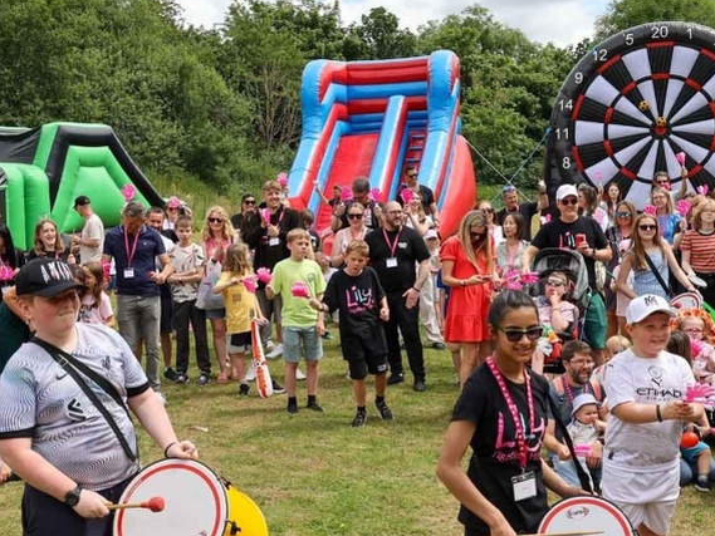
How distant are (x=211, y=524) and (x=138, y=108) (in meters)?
34.8

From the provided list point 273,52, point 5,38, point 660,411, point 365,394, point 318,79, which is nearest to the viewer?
point 660,411

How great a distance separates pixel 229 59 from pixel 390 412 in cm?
3774

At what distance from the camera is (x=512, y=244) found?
937 centimetres

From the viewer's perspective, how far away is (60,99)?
34104mm

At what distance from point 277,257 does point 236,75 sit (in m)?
33.8

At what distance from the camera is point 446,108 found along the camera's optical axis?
807 inches

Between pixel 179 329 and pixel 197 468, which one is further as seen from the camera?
pixel 179 329

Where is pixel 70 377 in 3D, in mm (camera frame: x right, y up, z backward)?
(-1029, -392, -3520)

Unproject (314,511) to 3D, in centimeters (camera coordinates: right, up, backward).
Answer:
(-28, -159, -645)

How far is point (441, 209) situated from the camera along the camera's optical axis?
19.1 m

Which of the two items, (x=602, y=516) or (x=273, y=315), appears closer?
(x=602, y=516)

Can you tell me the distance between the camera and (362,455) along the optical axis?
304 inches

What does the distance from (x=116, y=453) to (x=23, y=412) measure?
40cm

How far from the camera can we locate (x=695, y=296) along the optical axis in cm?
803

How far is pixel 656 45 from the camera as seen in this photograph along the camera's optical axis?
53.7 ft

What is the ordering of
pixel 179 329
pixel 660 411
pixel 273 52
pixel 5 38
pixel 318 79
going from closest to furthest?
pixel 660 411 < pixel 179 329 < pixel 318 79 < pixel 5 38 < pixel 273 52

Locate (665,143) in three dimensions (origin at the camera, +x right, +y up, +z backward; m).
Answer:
(4.91, 1.98, -16.30)

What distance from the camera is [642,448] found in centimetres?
471

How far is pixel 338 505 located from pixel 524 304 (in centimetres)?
342

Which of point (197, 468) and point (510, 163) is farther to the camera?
point (510, 163)

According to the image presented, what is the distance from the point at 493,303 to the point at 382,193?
15584 millimetres

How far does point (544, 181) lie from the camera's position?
52.7ft
